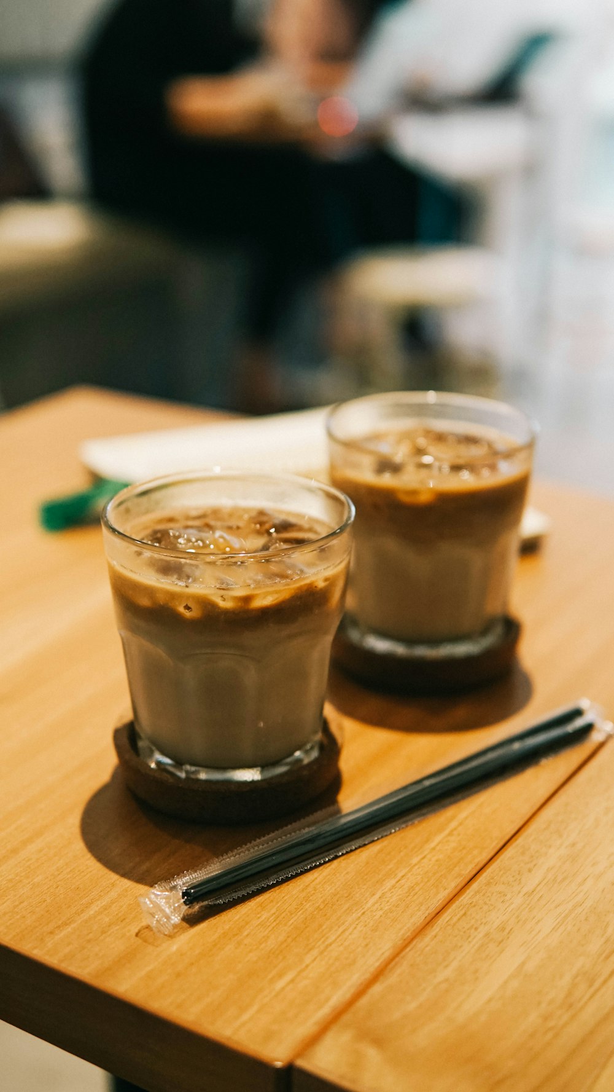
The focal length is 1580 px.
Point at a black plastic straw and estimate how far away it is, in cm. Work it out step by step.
Pixel: (410, 798)
Edges: (181, 896), (594, 716)
Size in the image = √((594 − 181)² + (896 − 716)²) = 451 px
Actual size ≈ 15.7 cm
Depth = focal length × actual size / size in the image = 1580 × 15.7 / 451 = 55.0 cm
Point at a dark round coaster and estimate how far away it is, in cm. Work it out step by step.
Pixel: (227, 793)
Edges: (126, 784), (338, 778)
Size in the image = √((338 − 126)² + (784 − 778)²) = 212 px
Actual size ≈ 7.1 cm
Depth = focal length × actual size / size in the image = 1580 × 7.1 / 212 = 52.9 cm
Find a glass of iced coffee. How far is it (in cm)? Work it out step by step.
Pixel: (227, 616)
Edges: (227, 474), (229, 778)
Size in the image = √((229 − 227)² + (778 − 474)²) = 304 px
Actual size ≈ 10.2 cm
Depth = focal length × actual size / size in the image = 1580 × 10.2 / 304 = 53.0 cm
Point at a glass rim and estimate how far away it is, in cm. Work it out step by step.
Pixel: (233, 477)
Edges: (101, 517), (353, 514)
Size in the image = √((353 − 101)² + (517 − 514)²) = 252 px
Actual size ≈ 8.9 cm
Depth = focal length × actual size / size in the image = 1580 × 8.9 / 252 = 55.8 cm
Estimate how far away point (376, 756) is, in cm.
57.7
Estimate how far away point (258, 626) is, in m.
0.514
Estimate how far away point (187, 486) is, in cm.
57.9
